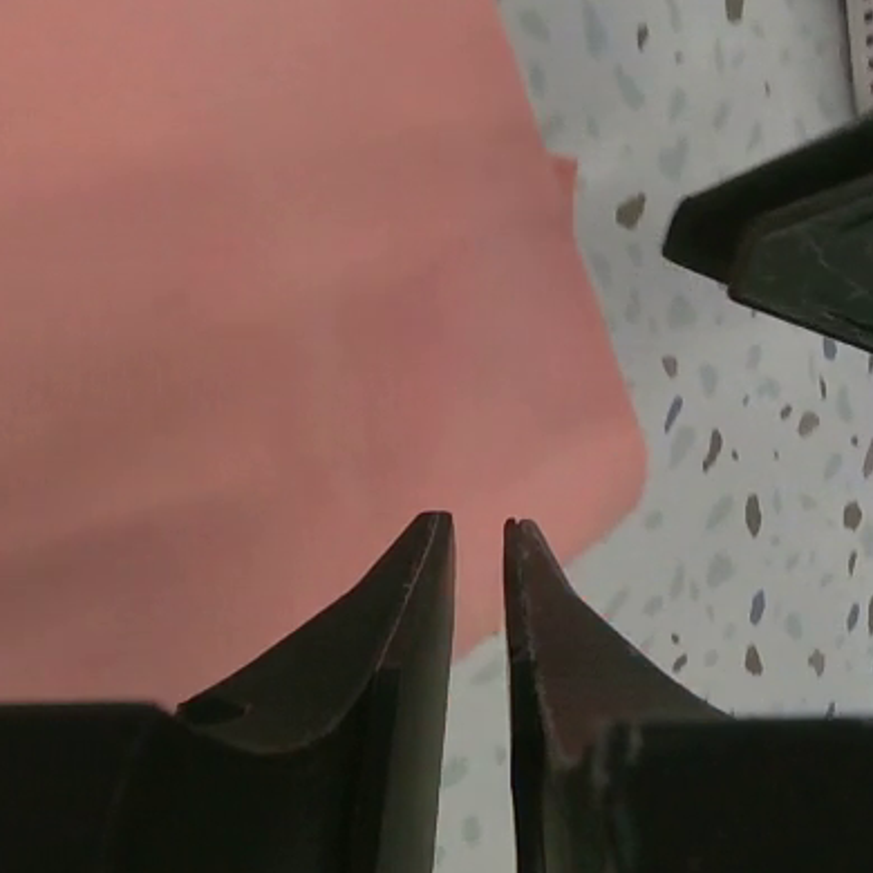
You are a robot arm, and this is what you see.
how far sideways is the pink cloth at (189, 278) from the tool tip
A. left by 0.074 metres B. right by 0.074 metres

A.

